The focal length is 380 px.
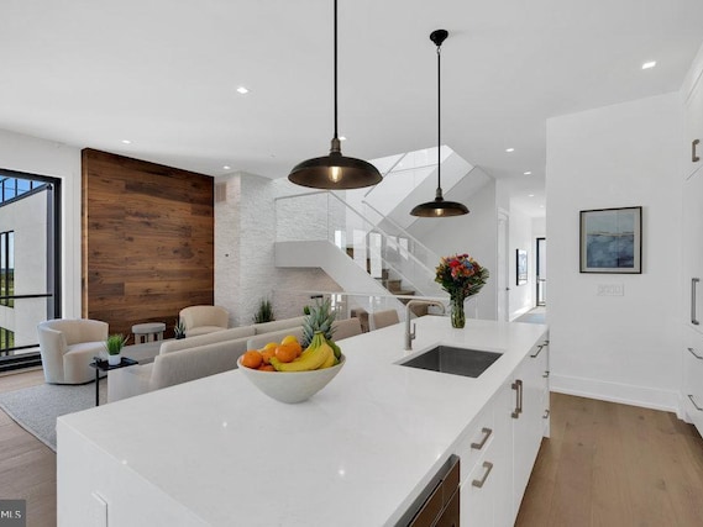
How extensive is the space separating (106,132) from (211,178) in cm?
241

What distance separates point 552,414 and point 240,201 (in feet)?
17.8

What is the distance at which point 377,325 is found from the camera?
12.8ft

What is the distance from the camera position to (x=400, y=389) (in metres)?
1.51

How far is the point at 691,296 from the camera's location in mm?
3245

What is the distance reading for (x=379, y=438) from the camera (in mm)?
1072

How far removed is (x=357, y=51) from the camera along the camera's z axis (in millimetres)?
2946

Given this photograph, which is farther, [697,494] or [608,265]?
[608,265]

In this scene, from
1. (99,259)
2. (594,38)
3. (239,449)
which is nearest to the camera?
(239,449)

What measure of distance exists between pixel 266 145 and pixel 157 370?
12.1 feet

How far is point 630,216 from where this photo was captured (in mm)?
3819

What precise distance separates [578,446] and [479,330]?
1.14 metres

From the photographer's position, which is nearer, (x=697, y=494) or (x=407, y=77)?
(x=697, y=494)

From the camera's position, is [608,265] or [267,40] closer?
[267,40]

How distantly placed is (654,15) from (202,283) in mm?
6549

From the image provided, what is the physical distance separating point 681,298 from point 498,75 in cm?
260

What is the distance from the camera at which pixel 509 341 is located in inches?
95.5

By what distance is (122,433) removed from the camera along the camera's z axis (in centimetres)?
106

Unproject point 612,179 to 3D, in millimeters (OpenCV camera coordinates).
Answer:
(2573, -832, 3905)

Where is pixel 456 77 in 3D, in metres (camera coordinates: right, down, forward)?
(0.91, -1.63, 3.38)

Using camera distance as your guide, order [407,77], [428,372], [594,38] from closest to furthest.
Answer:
[428,372] → [594,38] → [407,77]

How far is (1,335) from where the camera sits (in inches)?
189

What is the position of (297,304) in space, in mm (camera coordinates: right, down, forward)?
(-1019, 754, 7045)
